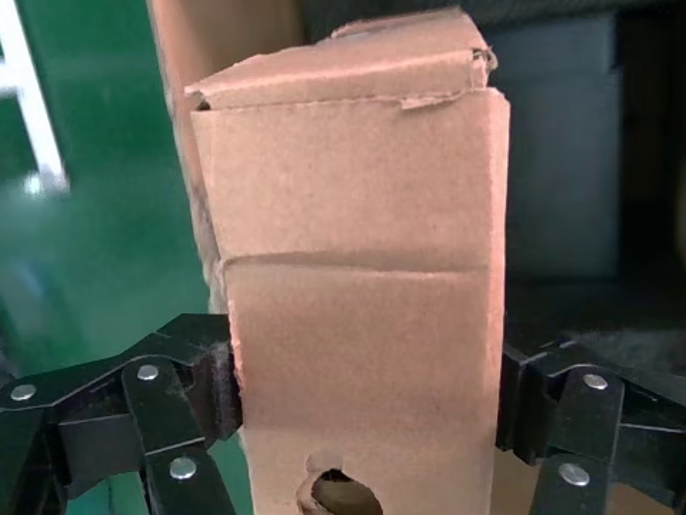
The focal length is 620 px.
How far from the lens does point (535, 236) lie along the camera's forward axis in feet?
1.651

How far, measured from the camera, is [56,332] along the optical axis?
176.2 cm

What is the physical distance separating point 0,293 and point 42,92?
0.669 m

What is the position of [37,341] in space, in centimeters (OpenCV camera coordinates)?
(-91.1, 24.9, 180.3)

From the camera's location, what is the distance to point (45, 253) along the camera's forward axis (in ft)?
5.399

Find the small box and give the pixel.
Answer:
(360, 213)

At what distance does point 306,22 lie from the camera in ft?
1.513

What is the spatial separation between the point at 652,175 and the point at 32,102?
1386 mm

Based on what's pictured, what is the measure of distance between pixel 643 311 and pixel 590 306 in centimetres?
3.7

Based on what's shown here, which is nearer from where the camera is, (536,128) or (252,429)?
(252,429)

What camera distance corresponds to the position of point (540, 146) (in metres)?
0.474

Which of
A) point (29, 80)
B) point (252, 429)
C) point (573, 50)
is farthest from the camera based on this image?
point (29, 80)

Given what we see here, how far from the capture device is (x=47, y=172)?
152.4 cm

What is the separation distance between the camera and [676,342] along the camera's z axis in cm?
39.7

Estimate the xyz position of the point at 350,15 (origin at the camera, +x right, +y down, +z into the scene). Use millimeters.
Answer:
(5, -168, 436)

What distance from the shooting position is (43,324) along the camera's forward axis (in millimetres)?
1765

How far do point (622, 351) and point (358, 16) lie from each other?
28.5 cm
